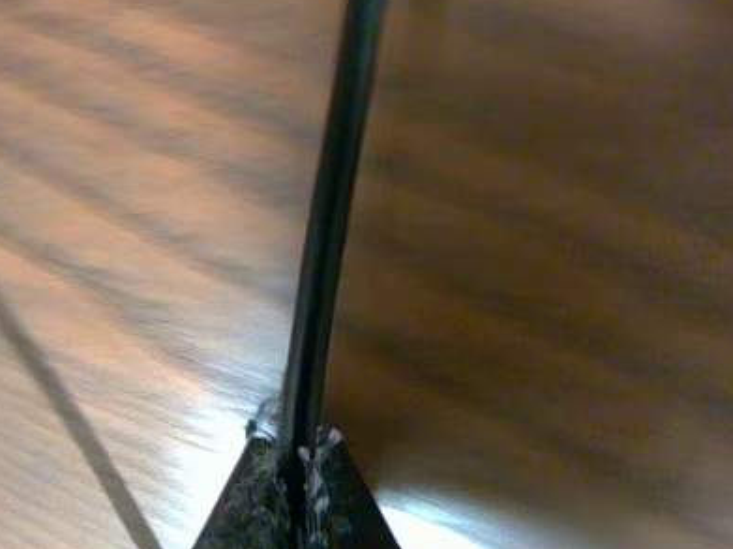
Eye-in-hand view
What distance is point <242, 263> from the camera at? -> 3.7 inches
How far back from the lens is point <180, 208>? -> 3.7 inches
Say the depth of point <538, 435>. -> 3.5 inches
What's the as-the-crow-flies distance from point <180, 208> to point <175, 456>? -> 1.7 inches
